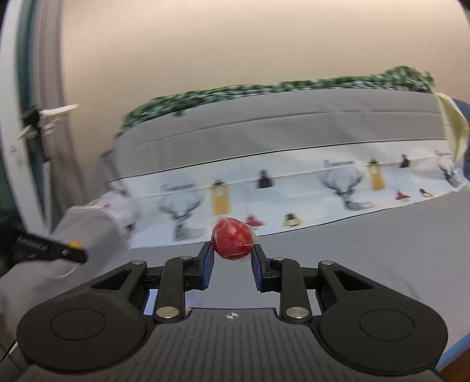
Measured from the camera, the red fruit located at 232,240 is 0.127 meters away.
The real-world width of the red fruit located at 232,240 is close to 0.026 meters.
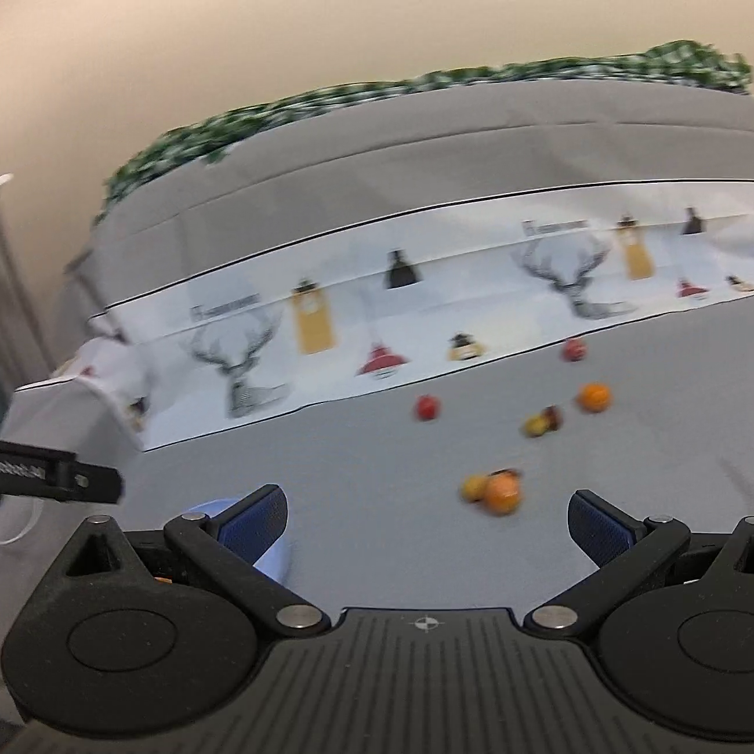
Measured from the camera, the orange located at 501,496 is 0.402 meters away.
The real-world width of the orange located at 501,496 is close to 0.036 meters.
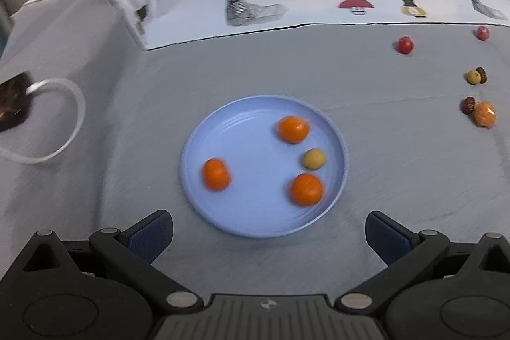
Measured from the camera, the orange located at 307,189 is 0.318 meters away.
